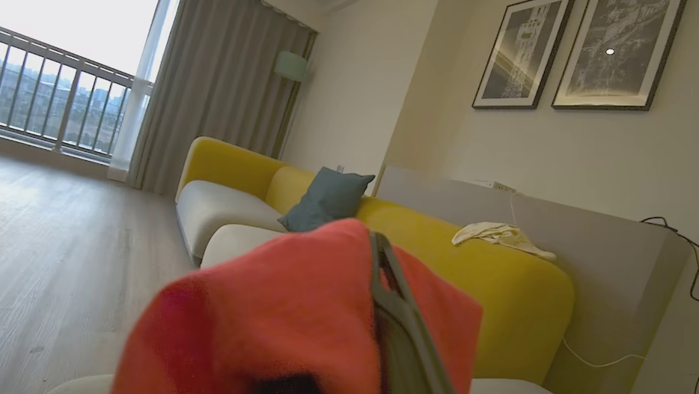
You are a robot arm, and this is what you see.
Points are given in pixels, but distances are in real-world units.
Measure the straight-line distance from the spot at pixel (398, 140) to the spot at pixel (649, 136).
1.29 meters.
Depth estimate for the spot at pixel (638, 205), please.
1.36 meters.
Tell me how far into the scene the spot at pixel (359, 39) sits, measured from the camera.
3.06 meters.
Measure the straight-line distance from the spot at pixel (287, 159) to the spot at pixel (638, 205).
2.97 meters.
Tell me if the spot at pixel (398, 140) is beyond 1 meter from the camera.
Yes.
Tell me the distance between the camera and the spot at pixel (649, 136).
1.37 meters.
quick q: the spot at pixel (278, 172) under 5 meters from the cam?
Yes.
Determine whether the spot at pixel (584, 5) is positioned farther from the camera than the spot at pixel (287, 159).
No.
